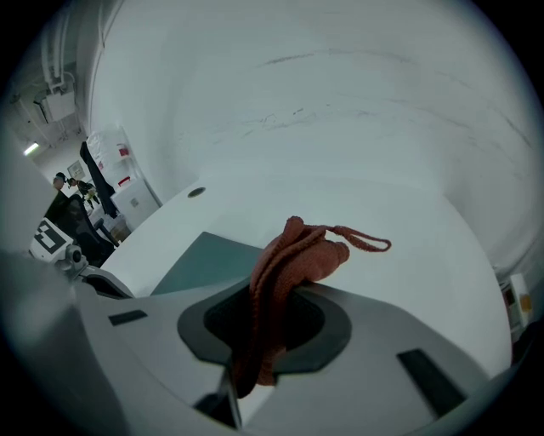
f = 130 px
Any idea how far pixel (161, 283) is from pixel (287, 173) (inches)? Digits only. 15.1
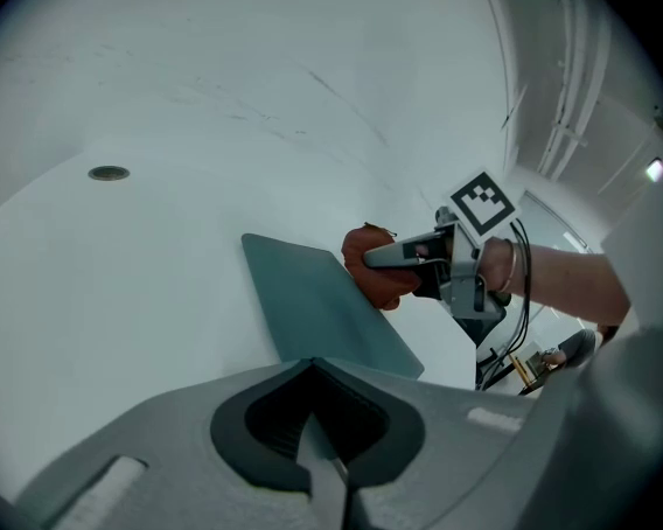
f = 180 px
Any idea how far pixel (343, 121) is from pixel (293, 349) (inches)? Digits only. 20.9
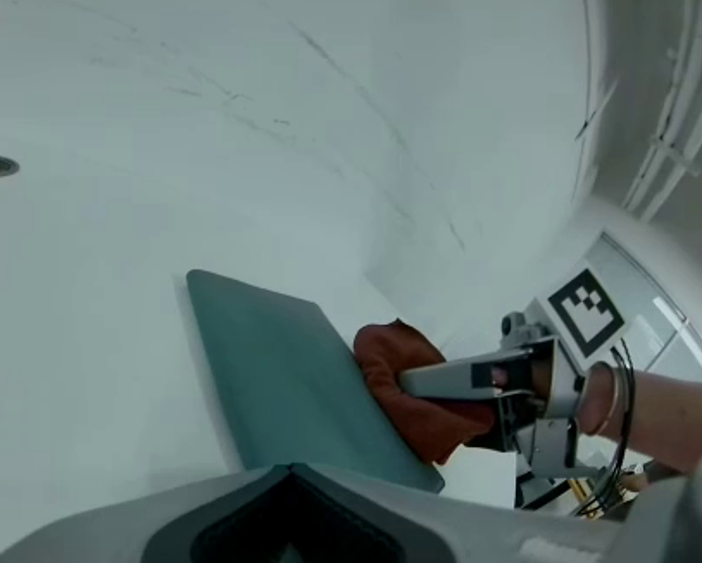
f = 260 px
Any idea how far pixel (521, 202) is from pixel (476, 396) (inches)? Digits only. 53.6
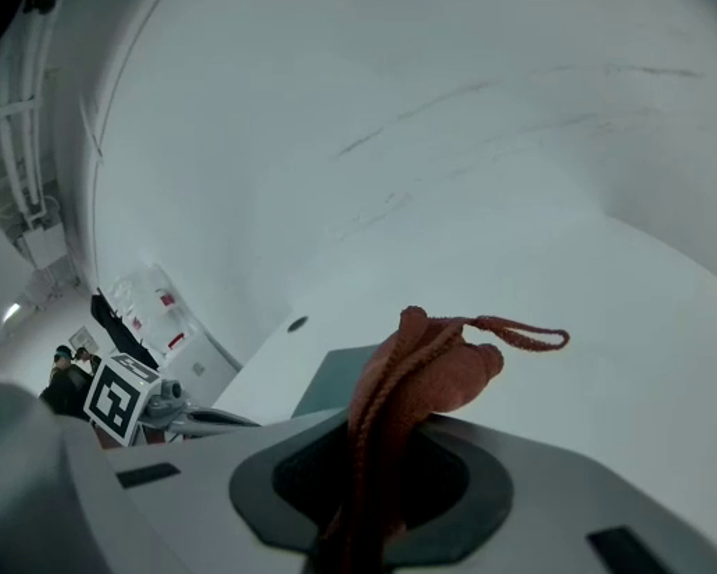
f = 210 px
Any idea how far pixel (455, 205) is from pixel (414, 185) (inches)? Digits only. 3.6
